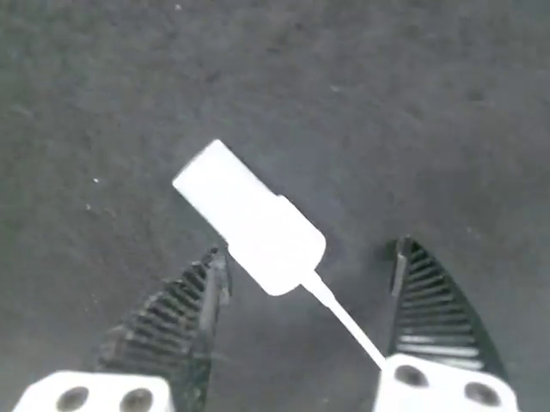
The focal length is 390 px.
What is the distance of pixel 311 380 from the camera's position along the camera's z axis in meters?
0.161

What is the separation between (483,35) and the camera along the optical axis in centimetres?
10.0

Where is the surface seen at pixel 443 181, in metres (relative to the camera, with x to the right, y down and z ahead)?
(0.053, -0.006, 0.119)

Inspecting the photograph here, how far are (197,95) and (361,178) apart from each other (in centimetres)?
5.4

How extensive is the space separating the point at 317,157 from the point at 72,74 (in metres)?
0.071

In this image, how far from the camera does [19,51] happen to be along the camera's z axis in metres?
0.102

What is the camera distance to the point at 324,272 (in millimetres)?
136

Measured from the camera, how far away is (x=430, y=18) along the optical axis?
0.098m

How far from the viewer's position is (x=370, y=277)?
0.137 meters

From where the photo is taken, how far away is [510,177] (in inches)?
4.67

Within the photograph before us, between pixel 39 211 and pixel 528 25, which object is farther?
pixel 39 211

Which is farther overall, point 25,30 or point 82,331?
point 82,331

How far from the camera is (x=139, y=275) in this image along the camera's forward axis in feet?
0.446

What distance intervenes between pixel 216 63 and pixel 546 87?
9.0 cm

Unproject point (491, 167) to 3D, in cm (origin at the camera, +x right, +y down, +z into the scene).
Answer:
(6.6, -1.0, 11.7)

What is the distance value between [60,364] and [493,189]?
17.0 cm

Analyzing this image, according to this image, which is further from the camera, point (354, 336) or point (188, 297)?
point (354, 336)

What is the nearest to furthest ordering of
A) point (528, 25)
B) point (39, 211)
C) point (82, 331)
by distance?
point (528, 25)
point (39, 211)
point (82, 331)

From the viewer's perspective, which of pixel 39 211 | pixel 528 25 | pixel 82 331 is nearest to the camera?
pixel 528 25

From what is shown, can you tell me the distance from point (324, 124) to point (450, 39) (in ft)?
0.125

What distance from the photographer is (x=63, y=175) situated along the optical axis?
119 mm

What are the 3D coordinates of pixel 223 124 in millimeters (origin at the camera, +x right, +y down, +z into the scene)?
(-13, -22, 111)

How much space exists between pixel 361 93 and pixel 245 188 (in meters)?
0.044
